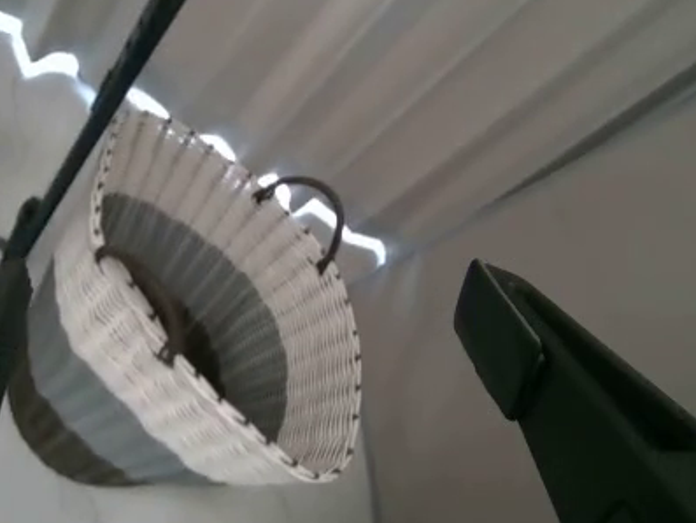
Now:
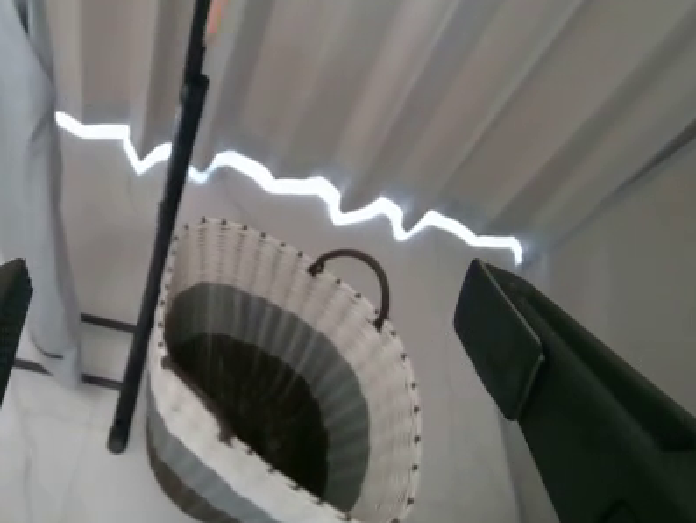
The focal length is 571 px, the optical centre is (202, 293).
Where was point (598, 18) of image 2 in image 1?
[508, 42]
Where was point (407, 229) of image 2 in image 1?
[292, 211]
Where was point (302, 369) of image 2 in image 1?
[206, 313]
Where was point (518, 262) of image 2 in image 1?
[379, 264]
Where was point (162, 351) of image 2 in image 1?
[97, 241]
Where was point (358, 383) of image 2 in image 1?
[278, 331]
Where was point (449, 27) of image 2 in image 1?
[389, 7]
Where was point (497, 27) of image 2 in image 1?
[427, 22]
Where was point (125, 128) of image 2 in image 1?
[17, 23]
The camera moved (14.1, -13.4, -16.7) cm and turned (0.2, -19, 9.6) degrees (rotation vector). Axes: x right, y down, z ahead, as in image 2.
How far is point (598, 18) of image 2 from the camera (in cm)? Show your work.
Match in image 1: (508, 42)
Lens distortion: too large to triangulate
Depth by eye ≈ 116.0 cm
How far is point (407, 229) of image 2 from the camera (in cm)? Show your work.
Match in image 1: (292, 211)
Lens distortion: small
With the camera's turn undone = (292, 211) rotated by (-0.2, 19, -9.6) degrees = (486, 171)
Shift in x = 486 − 407 = 79 px
Pixels from centre = 486 − 202 = 284 px
Depth = (focal length × move right − pixels from centre × move ahead) / shift = (571 × 14.1 − 284 × (-16.7)) / 79 = (8051.1 − (-4742.8)) / 79 = 12793.9 / 79 = 161.9 cm
